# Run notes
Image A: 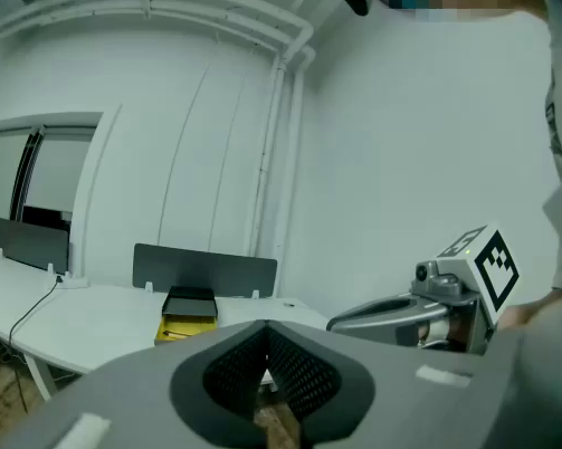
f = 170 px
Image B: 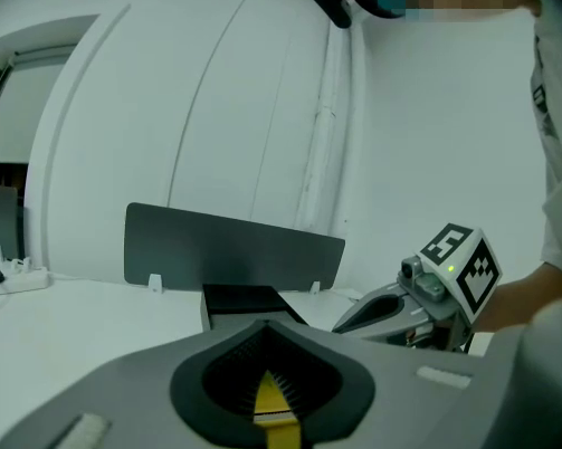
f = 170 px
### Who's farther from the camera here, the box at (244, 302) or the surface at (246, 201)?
surface at (246, 201)

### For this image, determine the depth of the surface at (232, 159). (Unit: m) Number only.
0.586

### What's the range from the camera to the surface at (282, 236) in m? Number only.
0.574

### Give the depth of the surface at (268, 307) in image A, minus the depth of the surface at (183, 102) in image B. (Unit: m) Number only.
0.391

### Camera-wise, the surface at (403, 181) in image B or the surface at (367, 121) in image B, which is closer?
surface at (403, 181) in image B

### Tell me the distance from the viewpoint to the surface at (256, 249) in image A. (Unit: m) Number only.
1.093

